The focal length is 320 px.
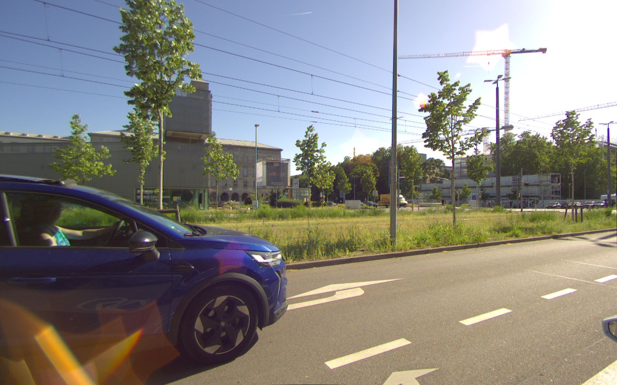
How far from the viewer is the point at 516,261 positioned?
7.04m

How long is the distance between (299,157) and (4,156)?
90.3 feet

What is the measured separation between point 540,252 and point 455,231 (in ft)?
8.43

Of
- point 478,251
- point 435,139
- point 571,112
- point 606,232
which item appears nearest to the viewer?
point 478,251

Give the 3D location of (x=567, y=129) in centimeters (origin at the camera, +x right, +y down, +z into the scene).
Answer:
(1437, -352, 1772)

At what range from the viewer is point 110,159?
3188cm

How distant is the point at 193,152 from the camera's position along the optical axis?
3553cm

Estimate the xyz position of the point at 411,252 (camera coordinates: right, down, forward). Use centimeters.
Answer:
(250, 138, 782)

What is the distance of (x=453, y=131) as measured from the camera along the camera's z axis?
1162 centimetres

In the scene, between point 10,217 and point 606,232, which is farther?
point 606,232

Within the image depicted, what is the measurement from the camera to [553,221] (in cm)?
1576

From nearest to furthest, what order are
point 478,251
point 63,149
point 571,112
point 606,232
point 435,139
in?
1. point 478,251
2. point 435,139
3. point 606,232
4. point 571,112
5. point 63,149

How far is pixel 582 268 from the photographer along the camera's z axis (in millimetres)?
6662

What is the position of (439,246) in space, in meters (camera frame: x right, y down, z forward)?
(3.45, 1.35, 8.49)

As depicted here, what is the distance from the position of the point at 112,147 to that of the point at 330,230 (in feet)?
97.3

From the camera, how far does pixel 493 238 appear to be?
1000cm

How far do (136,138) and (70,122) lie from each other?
15.1 meters

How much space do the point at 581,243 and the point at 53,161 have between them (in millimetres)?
32855

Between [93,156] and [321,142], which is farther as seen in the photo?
[93,156]

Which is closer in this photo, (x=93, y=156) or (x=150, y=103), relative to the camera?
(x=150, y=103)

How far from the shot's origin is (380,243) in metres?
8.26

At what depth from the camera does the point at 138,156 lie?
15.7 m

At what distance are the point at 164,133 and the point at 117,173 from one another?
7375 millimetres
